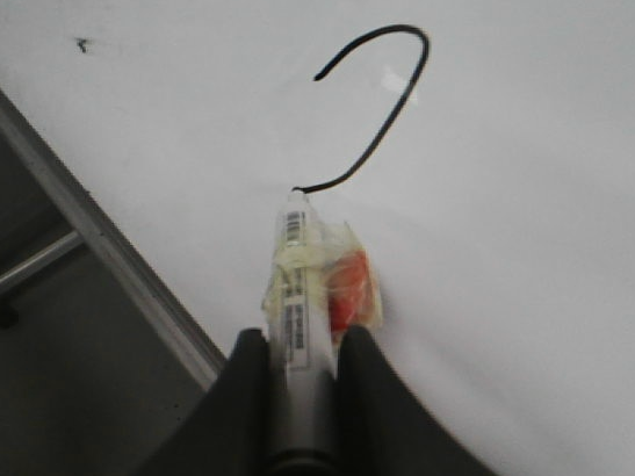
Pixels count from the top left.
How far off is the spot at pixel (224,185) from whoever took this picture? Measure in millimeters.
239 millimeters

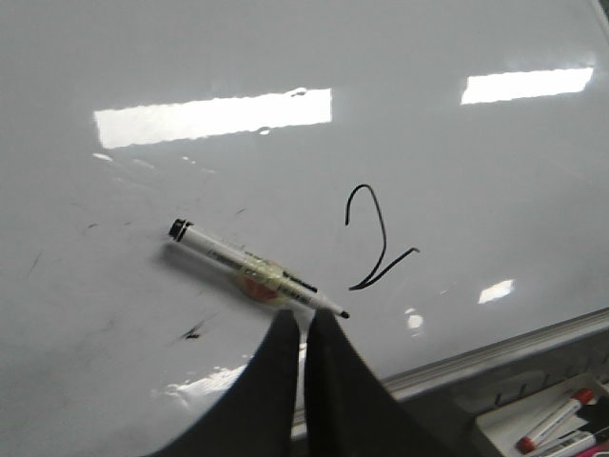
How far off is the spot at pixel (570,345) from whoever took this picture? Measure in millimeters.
419 millimeters

